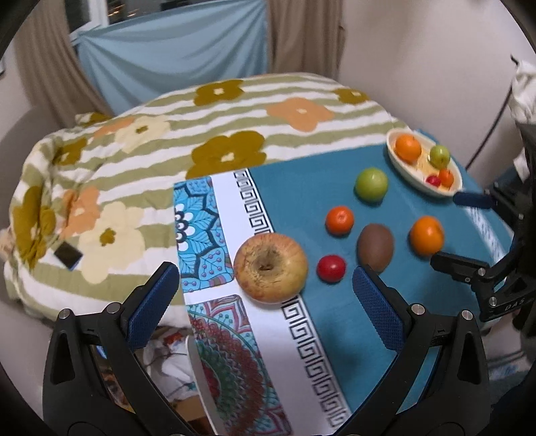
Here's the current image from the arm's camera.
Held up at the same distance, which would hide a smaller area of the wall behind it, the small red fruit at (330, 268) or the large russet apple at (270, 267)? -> The small red fruit.
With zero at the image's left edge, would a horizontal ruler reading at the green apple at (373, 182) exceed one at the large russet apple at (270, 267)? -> Yes.
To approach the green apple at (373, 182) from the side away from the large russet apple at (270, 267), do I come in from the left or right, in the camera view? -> Right.
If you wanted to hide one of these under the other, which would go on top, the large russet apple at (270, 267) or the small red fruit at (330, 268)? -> The large russet apple.
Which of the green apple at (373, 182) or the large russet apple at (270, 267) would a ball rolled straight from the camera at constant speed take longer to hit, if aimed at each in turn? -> The green apple.
